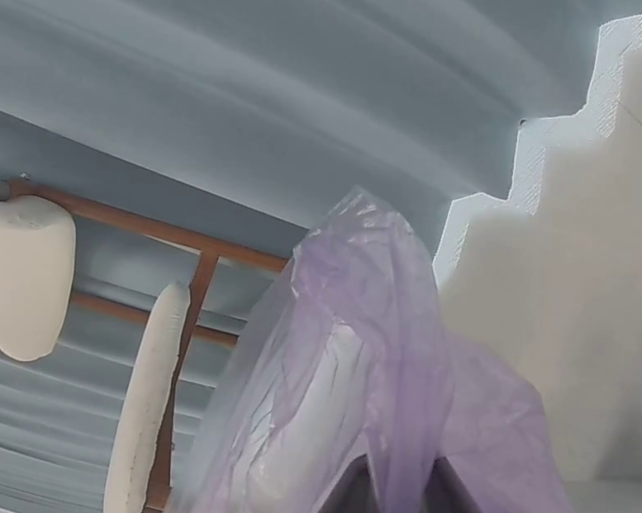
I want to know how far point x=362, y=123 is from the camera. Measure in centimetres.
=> Its depth is about 53.1 centimetres.
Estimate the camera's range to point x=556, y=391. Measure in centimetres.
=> Its depth is about 45.9 centimetres.
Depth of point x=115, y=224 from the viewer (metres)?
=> Around 0.634 metres.
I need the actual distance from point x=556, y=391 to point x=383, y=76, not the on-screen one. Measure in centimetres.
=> approx 45.1 centimetres
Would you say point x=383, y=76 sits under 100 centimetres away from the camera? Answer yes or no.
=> yes
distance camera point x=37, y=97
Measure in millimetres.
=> Approximately 509 millimetres.
